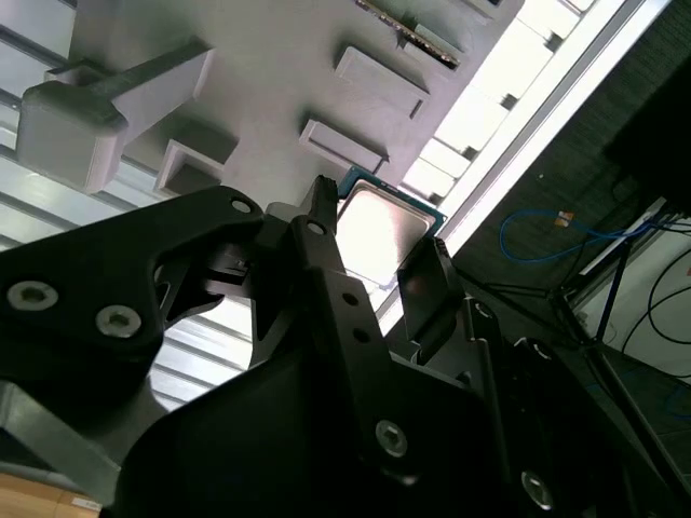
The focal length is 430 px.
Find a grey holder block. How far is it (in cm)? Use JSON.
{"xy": [198, 155], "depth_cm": 24.8}
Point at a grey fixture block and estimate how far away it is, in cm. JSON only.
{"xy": [358, 69], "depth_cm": 24.7}
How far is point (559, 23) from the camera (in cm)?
24.6
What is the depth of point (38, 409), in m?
0.06
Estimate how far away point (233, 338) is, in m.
0.39
